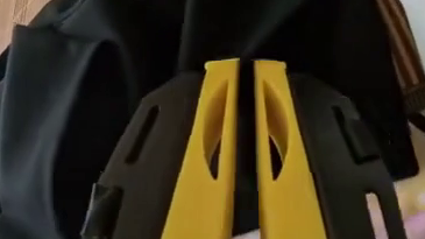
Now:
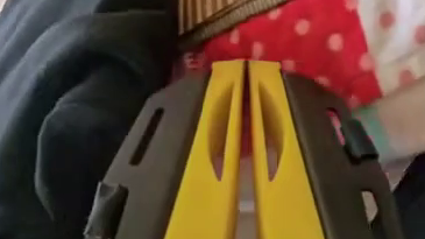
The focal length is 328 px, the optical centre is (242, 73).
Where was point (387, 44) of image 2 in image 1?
hidden
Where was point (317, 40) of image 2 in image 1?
hidden
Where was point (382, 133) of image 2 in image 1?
out of view
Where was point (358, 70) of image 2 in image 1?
out of view
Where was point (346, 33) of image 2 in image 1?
hidden
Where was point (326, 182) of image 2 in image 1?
on the gripper
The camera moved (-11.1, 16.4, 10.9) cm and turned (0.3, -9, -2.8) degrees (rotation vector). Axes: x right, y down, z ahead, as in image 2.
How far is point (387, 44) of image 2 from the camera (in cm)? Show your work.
Match in image 1: hidden, so can't triangulate
Estimated depth ≈ 16.6 cm
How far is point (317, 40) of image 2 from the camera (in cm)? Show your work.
Match in image 1: hidden, so can't triangulate
Estimated depth ≈ 18.8 cm
